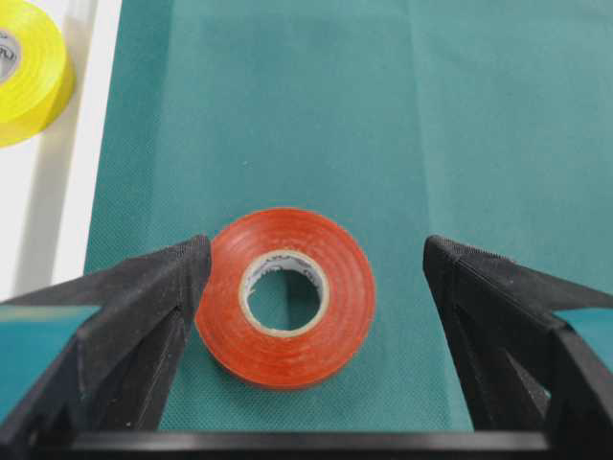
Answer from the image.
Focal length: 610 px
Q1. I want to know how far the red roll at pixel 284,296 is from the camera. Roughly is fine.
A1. About 26 centimeters

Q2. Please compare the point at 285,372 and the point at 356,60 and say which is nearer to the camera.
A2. The point at 285,372

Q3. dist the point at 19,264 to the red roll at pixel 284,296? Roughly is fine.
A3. About 11 centimeters

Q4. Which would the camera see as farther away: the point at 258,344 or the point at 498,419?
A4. The point at 258,344

